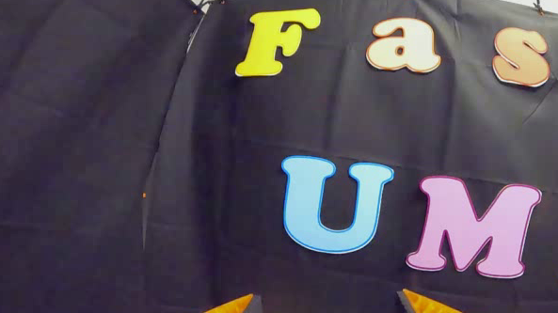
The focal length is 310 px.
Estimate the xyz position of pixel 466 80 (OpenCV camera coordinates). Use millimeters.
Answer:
(556, -274, 760)

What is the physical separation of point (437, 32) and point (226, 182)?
92.5cm

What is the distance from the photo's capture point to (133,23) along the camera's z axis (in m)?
0.912

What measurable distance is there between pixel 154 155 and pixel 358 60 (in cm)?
81.4

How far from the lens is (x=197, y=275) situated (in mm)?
1017

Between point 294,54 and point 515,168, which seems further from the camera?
point 294,54

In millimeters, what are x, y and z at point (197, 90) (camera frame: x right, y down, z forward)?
(-325, -290, 1125)

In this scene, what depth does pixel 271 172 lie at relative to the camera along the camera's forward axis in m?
0.961

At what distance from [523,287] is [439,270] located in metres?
0.306

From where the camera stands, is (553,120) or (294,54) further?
(294,54)

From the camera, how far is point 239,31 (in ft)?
3.659

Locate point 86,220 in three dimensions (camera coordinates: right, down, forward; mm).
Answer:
(-623, 215, 795)

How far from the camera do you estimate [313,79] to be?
0.954 meters

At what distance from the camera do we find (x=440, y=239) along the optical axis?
0.739 meters

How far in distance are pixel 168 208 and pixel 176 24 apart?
83.0 centimetres

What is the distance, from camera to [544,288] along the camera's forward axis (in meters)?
0.576

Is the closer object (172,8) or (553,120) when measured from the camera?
(553,120)

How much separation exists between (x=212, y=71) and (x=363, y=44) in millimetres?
586

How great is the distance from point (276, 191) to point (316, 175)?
145mm

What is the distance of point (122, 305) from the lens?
0.859 meters

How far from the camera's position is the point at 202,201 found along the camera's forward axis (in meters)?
1.066
